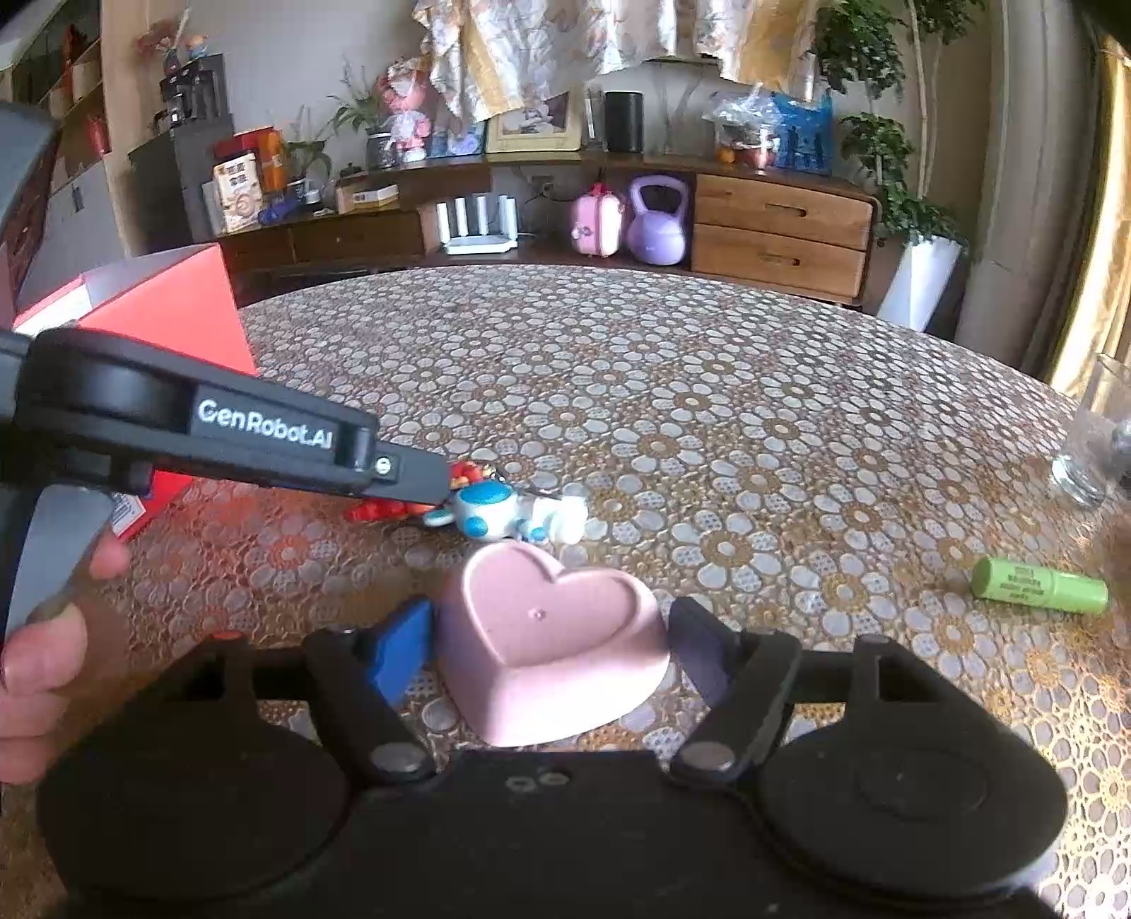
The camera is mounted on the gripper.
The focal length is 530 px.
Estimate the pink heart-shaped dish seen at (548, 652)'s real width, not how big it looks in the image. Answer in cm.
Roughly 5.6 cm.
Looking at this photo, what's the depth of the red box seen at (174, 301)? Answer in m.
Roughly 0.196 m.
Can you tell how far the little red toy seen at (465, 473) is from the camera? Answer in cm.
Roughly 20.5 cm.
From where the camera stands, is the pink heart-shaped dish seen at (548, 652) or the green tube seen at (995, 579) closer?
The pink heart-shaped dish.
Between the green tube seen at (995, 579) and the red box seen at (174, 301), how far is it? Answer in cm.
Roughly 38.0 cm.
